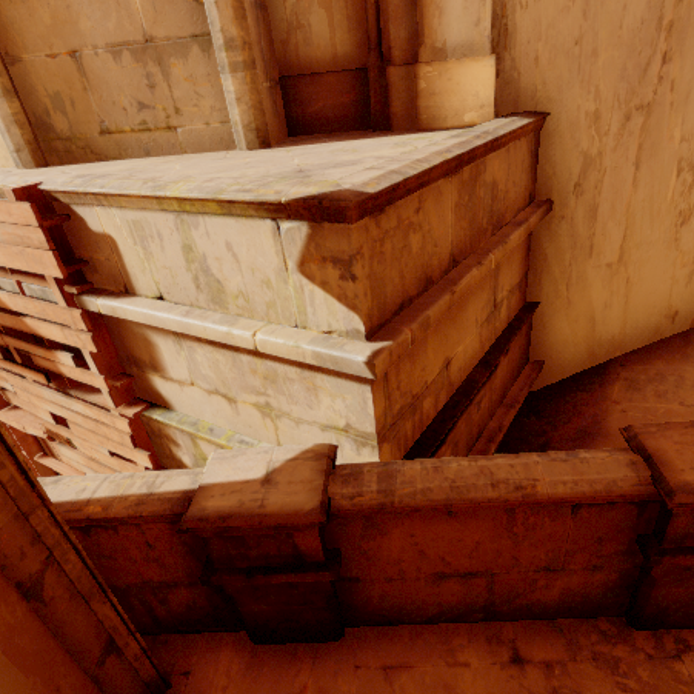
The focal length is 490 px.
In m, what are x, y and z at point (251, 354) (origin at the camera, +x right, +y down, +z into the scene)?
(-0.73, 0.09, 3.93)

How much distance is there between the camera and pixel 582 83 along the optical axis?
210 inches

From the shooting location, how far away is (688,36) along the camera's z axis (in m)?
5.32

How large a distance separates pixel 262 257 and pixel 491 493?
6.83ft

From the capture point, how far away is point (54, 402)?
607cm

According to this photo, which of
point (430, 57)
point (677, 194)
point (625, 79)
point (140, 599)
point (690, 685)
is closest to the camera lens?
point (690, 685)

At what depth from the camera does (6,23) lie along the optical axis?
5.19m

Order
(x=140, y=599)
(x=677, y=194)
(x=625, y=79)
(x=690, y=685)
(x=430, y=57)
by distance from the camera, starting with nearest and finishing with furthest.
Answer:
1. (x=690, y=685)
2. (x=140, y=599)
3. (x=430, y=57)
4. (x=625, y=79)
5. (x=677, y=194)

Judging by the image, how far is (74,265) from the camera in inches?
176

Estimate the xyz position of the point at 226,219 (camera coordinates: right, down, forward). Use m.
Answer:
(-0.77, -0.80, 3.39)

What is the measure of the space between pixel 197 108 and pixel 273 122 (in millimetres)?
728

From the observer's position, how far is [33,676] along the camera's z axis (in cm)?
173

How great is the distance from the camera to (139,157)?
556 centimetres

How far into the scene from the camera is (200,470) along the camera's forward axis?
282cm

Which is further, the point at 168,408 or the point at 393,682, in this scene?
the point at 168,408

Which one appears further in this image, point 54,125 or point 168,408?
point 54,125

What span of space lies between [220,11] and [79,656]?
16.3 feet

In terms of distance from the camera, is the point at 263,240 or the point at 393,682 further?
the point at 263,240

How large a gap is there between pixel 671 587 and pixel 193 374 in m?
3.94

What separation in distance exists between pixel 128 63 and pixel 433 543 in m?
5.18

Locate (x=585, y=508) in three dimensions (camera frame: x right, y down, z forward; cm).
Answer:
(123, 84, 238)

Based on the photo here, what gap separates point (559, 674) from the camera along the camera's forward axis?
2.55 metres

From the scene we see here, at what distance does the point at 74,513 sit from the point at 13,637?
0.99 m
